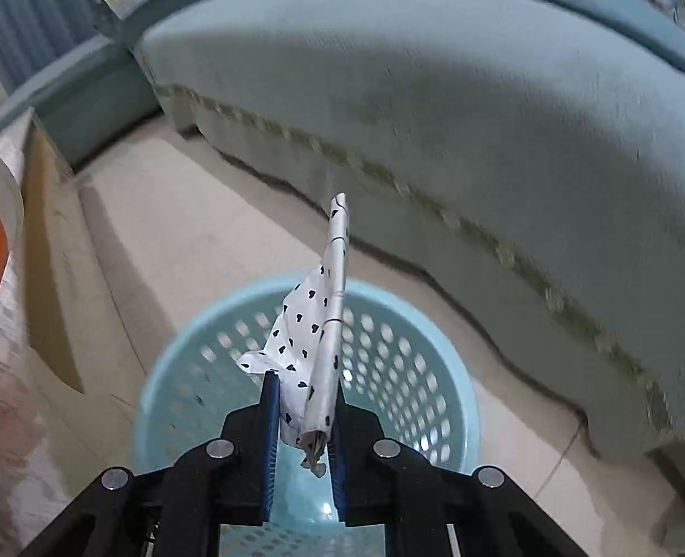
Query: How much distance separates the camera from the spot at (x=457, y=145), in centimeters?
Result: 33.5 cm
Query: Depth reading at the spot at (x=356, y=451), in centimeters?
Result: 7.7 cm
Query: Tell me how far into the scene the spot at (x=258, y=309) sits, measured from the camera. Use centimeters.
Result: 31.3 cm
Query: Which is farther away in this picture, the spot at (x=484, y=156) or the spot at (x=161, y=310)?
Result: the spot at (x=161, y=310)
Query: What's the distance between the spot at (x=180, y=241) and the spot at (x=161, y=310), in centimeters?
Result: 18.6 cm
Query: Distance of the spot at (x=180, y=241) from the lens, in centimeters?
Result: 72.2 cm
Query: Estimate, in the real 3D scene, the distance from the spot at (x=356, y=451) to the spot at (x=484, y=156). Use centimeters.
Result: 32.8 cm
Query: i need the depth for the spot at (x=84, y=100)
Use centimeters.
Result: 88.2 cm
